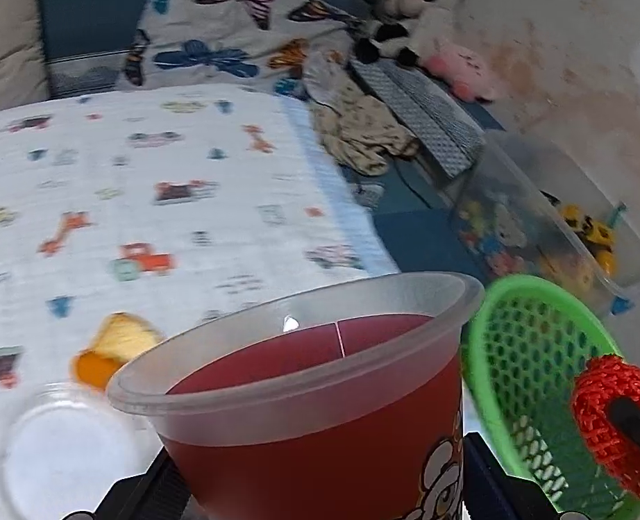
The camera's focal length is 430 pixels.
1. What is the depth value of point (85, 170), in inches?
About 13.3 in from the camera.
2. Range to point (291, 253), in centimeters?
About 34.0 cm from the camera.
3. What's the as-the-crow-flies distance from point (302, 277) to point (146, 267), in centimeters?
Around 11.7 cm.
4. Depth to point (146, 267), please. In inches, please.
About 11.4 in.
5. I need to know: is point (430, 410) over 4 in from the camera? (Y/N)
N.
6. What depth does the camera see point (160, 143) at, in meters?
The depth is 0.391 m.
